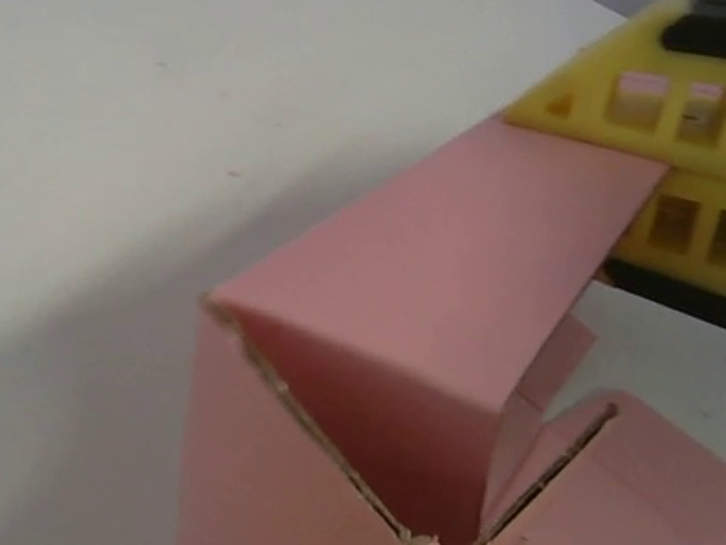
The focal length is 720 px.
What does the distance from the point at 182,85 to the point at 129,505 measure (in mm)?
190

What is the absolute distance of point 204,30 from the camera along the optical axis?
0.34 meters

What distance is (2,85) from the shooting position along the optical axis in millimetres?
262

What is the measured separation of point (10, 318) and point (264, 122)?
0.14 m

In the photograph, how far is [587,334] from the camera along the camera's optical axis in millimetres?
284

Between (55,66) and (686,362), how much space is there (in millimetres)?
276

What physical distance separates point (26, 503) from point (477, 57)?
33.6 cm

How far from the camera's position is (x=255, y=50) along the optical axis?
0.34 m

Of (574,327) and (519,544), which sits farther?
(574,327)

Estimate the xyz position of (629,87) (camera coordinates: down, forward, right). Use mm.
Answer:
(-32, 132, 45)

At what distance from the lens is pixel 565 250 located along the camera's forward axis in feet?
0.35

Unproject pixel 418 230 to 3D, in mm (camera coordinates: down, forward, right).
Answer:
(-6, 110, 8)

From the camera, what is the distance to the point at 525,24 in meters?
0.47

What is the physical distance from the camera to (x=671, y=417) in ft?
0.89

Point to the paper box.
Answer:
(374, 307)

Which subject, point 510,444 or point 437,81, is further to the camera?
point 437,81

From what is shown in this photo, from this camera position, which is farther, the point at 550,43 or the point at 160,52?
the point at 550,43

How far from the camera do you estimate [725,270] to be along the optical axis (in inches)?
5.10
